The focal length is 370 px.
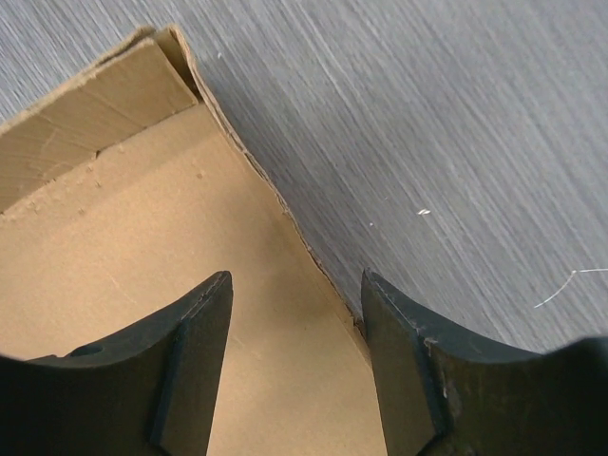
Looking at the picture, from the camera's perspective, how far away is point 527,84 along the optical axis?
0.192 metres

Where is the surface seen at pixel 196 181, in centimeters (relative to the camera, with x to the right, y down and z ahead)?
(-5.2, -2.6, 19.0)

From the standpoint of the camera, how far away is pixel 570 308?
0.199 m

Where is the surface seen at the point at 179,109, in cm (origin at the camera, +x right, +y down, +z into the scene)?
(-5.9, -6.1, 18.4)

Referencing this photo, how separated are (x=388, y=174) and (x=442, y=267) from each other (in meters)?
0.057

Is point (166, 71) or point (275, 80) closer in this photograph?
point (166, 71)

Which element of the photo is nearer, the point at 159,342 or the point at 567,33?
the point at 159,342

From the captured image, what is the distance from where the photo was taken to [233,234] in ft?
0.630

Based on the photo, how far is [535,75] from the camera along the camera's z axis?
191 mm

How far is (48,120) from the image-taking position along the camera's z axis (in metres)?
0.140

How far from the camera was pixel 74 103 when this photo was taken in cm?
13.7

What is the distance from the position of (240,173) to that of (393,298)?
111 millimetres

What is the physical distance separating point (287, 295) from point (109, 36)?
0.159 m

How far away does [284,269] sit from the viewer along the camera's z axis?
0.194 m

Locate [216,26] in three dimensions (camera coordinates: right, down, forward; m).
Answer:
(-0.042, -0.104, 0.186)

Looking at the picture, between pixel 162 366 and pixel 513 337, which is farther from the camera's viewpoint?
pixel 513 337

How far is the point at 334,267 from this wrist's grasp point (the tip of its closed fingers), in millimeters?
50

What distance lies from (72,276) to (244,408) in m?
0.113

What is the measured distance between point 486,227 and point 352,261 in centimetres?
7.3

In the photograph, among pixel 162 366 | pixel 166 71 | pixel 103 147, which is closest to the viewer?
pixel 162 366

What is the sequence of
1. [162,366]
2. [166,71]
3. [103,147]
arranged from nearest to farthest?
[162,366]
[166,71]
[103,147]

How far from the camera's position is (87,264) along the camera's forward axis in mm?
191

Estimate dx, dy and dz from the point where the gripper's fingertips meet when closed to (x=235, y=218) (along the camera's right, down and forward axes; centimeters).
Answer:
(-3.0, -2.5, 4.2)

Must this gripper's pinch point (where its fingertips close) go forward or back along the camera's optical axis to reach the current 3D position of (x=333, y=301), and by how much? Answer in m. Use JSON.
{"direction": "forward", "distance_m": 0.045}

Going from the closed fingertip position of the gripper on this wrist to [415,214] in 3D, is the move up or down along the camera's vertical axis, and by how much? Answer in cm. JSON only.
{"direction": "up", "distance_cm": 2.7}

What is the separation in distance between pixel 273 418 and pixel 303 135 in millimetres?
149

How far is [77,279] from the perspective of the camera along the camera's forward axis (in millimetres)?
191
